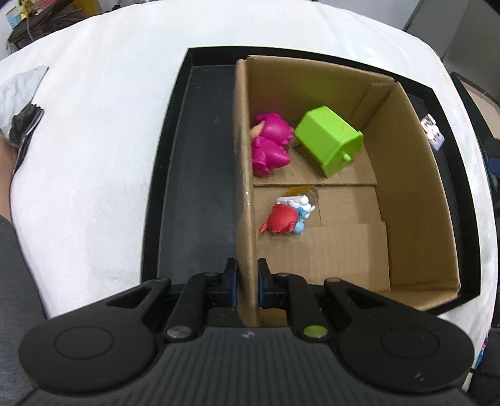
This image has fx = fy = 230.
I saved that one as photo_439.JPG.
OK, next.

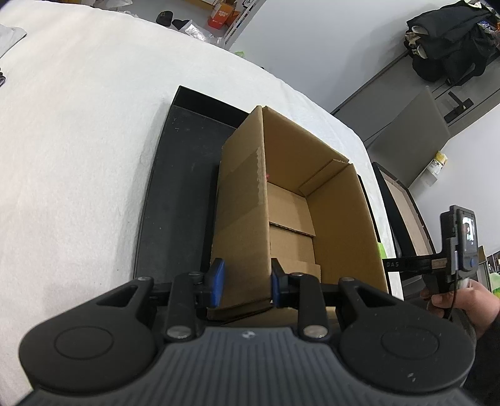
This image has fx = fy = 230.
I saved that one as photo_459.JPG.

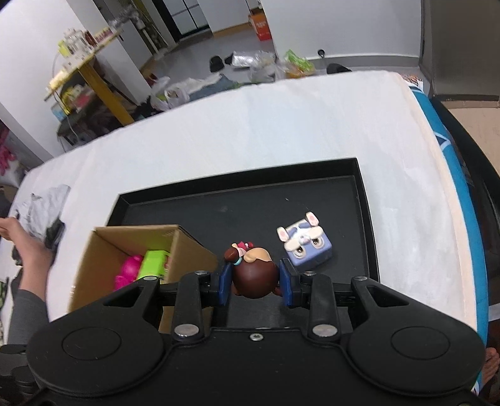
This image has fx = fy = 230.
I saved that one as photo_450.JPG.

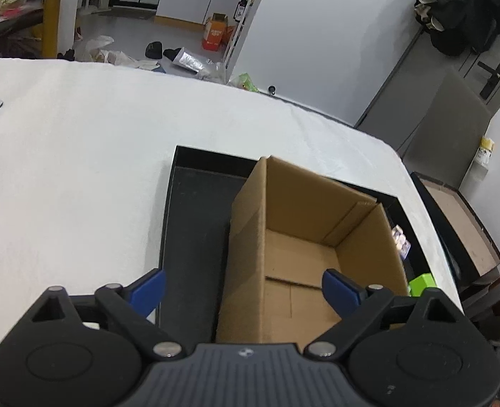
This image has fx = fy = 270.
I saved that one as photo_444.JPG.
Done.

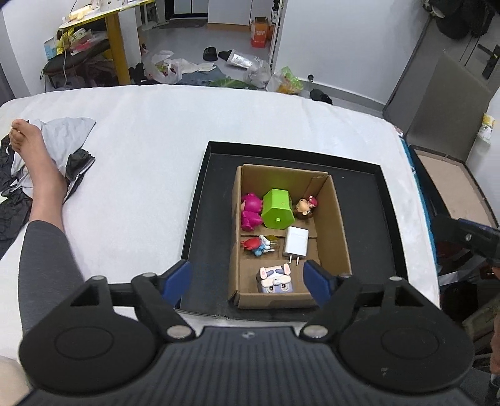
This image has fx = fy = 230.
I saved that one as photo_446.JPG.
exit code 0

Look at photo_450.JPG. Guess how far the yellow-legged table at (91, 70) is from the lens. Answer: 90.4 cm
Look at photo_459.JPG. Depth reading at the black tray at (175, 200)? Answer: 23.9 cm
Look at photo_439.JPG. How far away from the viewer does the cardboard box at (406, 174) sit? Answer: 17.6 cm
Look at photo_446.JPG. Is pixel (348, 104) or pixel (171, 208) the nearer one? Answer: Pixel (171, 208)
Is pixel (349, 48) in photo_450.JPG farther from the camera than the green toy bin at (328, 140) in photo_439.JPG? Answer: Yep
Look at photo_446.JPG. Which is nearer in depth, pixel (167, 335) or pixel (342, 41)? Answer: Pixel (167, 335)
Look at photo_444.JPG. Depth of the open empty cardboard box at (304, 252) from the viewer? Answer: 31.5 cm
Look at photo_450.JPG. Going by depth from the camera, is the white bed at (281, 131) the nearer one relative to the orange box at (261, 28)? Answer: Yep
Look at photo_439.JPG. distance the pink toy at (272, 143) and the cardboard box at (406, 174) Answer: 12.9 cm
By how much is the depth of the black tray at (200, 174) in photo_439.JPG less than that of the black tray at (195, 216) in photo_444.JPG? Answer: 7.1 cm
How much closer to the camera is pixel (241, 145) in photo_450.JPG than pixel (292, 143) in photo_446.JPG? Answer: 15.2 cm
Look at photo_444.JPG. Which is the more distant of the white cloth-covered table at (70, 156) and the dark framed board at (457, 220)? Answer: The dark framed board
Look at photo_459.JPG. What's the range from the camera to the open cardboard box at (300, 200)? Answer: 32.5 cm
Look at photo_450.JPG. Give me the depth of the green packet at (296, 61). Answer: 110.5 cm
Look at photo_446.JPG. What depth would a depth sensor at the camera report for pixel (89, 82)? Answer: 109.9 cm
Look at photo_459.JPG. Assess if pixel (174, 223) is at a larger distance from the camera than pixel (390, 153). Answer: Nope
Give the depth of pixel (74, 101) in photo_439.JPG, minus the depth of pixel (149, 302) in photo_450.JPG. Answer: 19.7 cm
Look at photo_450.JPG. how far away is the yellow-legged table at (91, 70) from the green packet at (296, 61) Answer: 113.6 cm
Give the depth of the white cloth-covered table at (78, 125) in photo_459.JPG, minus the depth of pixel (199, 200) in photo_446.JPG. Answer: -22.7 cm
